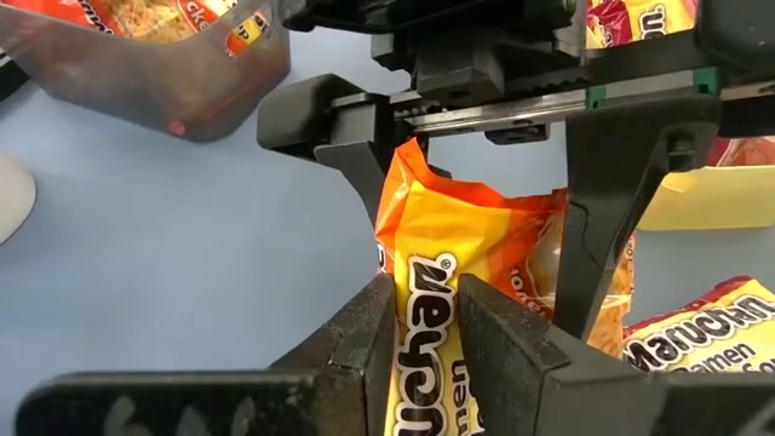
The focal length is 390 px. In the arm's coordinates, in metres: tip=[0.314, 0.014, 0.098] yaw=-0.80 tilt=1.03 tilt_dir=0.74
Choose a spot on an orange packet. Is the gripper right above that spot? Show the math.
Orange packet: pixel (471, 242)
Going straight down, the gripper lands at: (427, 290)
Offset right in the picture ≈ 0.010 m
Offset up in the picture ≈ 0.008 m
Picture right, in the arm's axes = (cos(yaw), sin(yaw)) = (cos(-0.80), sin(-0.80)) = (0.697, -0.717)
Picture up, in the arm's axes = (-sin(yaw), cos(yaw)) = (0.717, 0.697)
Move = offset right × picture right + offset up × picture up = 0.010 × (0.697, -0.717) + 0.008 × (0.717, 0.697) = (0.013, -0.002) m
New position = tip + move = (0.314, 0.014) + (0.013, -0.002) = (0.327, 0.012) m
Distance to move = √(0.013² + (-0.002)²) = 0.013 m
Lined up (within 0.02 m)? 0.013 < 0.02, so yes
